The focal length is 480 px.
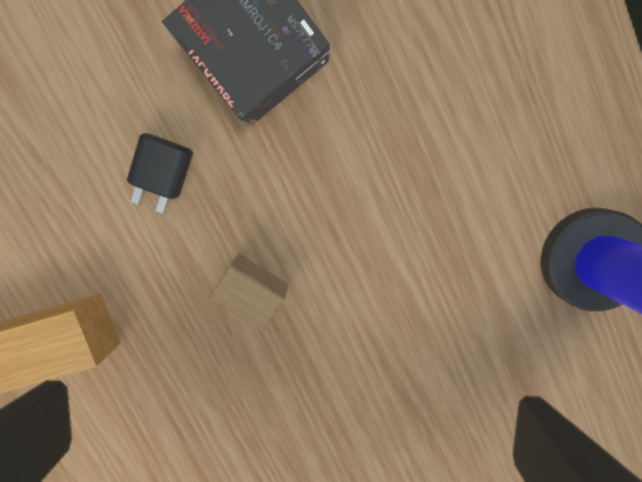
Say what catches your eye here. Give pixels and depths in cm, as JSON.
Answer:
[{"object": "block", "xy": [55, 342], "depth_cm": 39.7}, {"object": "box", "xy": [250, 49], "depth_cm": 33.2}, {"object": "plug", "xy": [158, 168], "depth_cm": 39.4}]

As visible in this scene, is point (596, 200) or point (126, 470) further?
point (126, 470)

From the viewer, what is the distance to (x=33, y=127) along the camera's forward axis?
1.354ft

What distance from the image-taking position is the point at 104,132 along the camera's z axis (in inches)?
16.27

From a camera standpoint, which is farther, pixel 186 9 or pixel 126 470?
pixel 126 470

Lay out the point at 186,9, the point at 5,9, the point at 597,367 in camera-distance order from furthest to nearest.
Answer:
the point at 597,367, the point at 5,9, the point at 186,9

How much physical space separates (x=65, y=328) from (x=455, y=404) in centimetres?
35.4

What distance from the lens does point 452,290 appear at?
0.439 metres

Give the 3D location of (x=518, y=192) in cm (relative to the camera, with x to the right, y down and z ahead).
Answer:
(17.3, -4.2, 42.2)

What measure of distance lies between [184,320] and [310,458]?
183 mm

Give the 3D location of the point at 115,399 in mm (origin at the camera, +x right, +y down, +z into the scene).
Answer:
(-196, 151, 461)

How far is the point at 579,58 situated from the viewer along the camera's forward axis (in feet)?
1.316

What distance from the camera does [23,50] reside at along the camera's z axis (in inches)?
15.78

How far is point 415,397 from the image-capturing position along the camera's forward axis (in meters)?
0.460

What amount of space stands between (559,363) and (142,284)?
39.4cm

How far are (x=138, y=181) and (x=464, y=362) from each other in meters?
0.332

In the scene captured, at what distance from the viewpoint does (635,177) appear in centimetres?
42.0

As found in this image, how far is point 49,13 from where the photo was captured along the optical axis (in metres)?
0.395
